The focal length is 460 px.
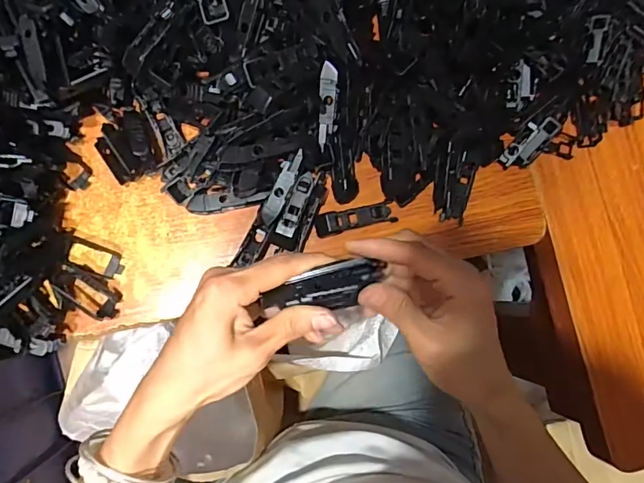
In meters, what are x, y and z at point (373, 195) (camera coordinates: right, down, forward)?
(0.044, -0.039, 0.386)

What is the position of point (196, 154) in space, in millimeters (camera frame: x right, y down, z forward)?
(-96, -66, 349)

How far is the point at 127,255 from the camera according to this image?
0.369 m

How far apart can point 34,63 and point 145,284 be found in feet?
0.568

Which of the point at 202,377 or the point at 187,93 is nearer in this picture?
the point at 202,377

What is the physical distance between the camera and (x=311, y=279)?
278 mm

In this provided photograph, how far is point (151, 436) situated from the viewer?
26.2cm

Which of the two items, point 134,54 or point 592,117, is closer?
point 134,54

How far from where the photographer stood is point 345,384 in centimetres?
49.8

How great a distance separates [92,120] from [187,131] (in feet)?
0.249

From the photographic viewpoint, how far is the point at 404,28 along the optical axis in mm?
371

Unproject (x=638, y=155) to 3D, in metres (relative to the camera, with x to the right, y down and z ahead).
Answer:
(0.285, -0.078, 0.413)

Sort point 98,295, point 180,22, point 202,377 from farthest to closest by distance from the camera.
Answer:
point 98,295
point 180,22
point 202,377

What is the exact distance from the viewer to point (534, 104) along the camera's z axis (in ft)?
1.233

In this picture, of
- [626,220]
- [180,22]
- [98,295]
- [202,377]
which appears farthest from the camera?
[626,220]

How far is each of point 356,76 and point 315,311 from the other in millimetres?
196

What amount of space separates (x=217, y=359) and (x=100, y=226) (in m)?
0.183

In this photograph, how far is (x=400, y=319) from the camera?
26.9 cm

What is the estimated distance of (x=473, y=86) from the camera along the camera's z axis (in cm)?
36.7

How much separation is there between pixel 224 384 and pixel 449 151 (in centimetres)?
24.0

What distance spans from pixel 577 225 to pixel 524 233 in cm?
5.6

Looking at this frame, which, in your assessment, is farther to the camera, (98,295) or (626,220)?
(626,220)

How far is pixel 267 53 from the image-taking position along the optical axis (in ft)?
1.137
